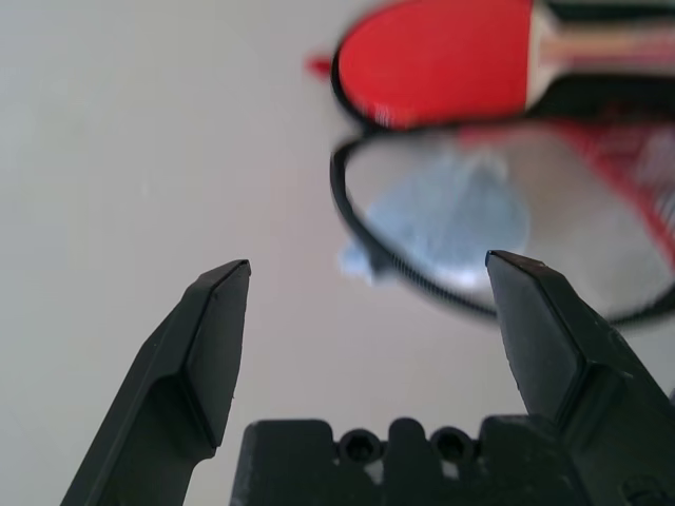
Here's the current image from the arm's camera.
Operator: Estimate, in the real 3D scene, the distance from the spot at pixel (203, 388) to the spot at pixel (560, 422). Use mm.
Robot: 70 millimeters
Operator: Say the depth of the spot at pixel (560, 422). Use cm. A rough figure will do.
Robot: 8 centimeters
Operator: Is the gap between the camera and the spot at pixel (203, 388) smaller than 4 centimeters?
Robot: nope
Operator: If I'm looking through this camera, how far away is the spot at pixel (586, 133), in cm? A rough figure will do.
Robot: 28 centimeters
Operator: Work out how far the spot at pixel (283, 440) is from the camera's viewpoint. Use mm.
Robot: 62 millimeters
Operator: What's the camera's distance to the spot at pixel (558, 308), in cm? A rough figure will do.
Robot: 9 centimeters
